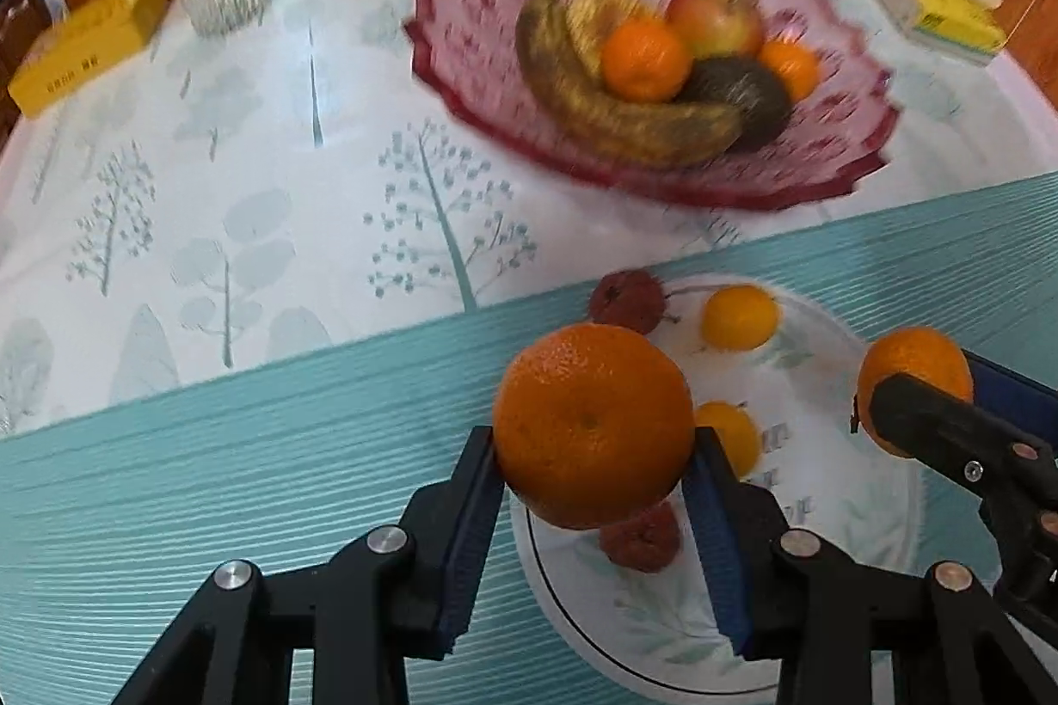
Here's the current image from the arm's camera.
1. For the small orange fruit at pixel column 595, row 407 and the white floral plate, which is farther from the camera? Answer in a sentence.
It's the white floral plate.
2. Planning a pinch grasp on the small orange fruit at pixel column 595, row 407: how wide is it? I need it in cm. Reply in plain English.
The small orange fruit at pixel column 595, row 407: about 4.4 centimeters.
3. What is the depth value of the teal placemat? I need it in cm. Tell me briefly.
About 20.4 centimeters.
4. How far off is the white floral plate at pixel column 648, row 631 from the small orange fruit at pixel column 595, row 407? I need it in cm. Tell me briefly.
Roughly 14.2 centimeters.
